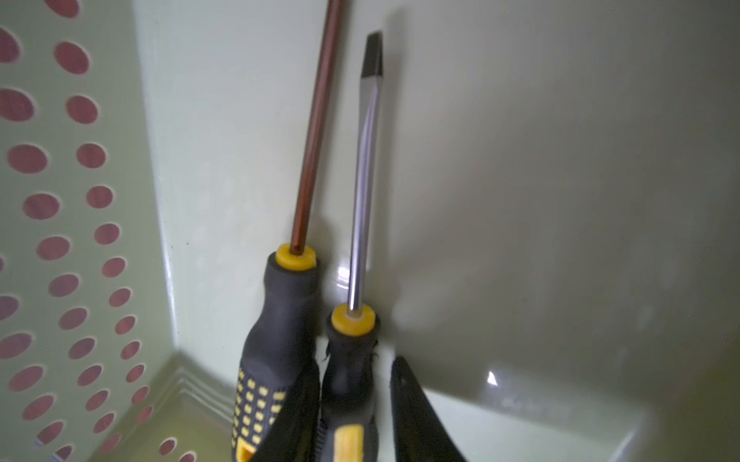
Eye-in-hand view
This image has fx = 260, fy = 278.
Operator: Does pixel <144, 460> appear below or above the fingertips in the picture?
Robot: Below.
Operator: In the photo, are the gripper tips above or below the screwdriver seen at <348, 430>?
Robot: Above.
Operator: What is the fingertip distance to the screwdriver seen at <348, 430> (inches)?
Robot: Roughly 0.6 in.
